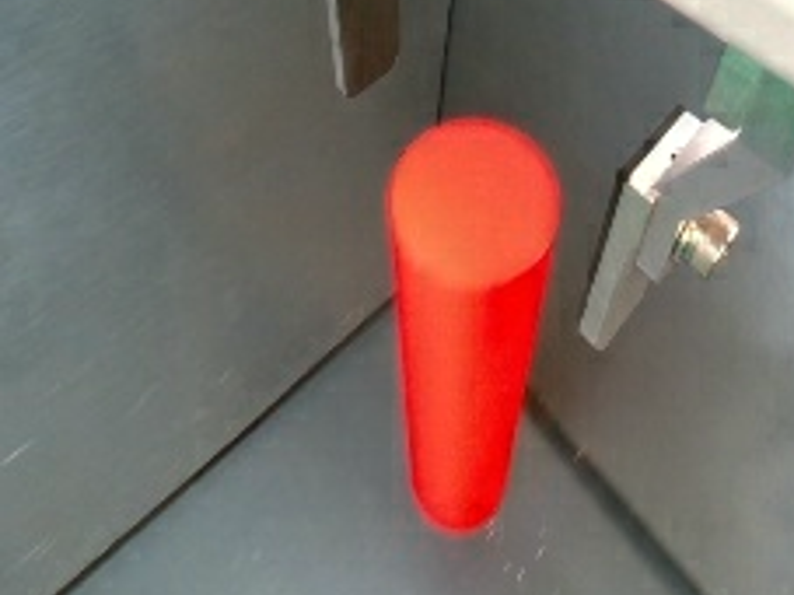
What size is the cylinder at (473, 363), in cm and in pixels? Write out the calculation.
Physical size ≈ 15.1 cm
Edges: (473, 120), (473, 526)
Apparent size = 526 - 120 = 406 px
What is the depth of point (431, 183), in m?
0.161
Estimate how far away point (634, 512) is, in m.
0.258
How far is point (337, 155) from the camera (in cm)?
29.7
